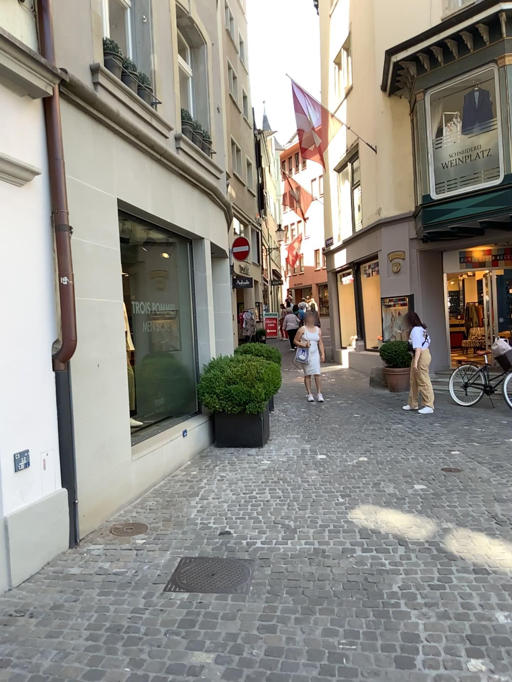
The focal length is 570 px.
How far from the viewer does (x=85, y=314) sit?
14.8 feet

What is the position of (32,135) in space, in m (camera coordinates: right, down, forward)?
(-1.49, -1.35, 3.77)

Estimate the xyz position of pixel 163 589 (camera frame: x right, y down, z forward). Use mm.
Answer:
(-565, 1498, 3402)

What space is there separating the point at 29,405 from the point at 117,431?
3.85 ft

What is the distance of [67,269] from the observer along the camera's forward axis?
3.96 metres

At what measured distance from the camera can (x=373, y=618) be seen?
9.85 ft

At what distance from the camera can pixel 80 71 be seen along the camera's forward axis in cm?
444

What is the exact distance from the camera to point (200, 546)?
4.02m

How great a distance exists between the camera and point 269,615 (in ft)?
10.0

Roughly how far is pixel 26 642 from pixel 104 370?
2.21 m

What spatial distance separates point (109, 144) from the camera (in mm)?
4891

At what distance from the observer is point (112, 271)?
189 inches

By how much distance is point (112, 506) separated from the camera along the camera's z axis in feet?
15.4

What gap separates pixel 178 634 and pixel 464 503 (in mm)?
2702

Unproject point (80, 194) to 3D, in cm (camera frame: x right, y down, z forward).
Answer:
(-139, -114, 447)

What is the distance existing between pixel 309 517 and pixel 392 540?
0.74 meters

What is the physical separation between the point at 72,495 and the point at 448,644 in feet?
8.55

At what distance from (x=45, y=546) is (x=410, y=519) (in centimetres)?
265
